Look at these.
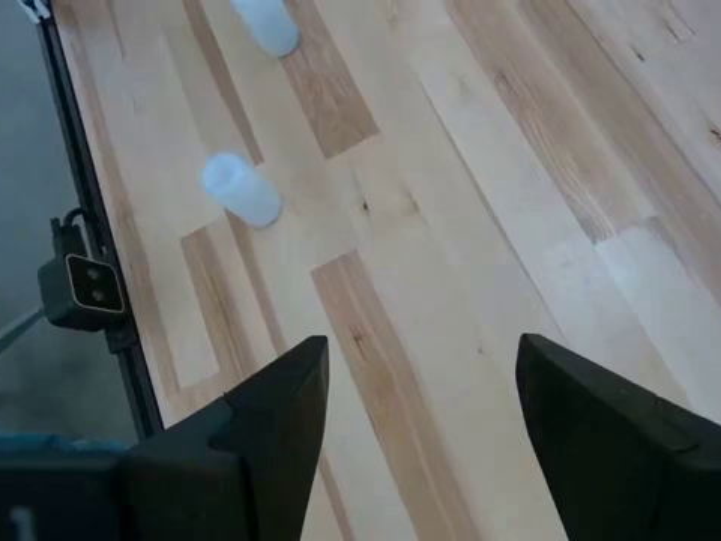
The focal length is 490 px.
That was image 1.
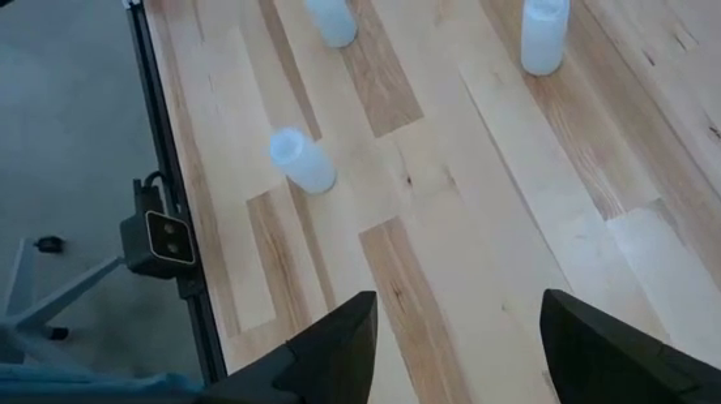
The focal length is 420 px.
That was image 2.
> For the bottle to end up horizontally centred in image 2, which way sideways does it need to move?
left
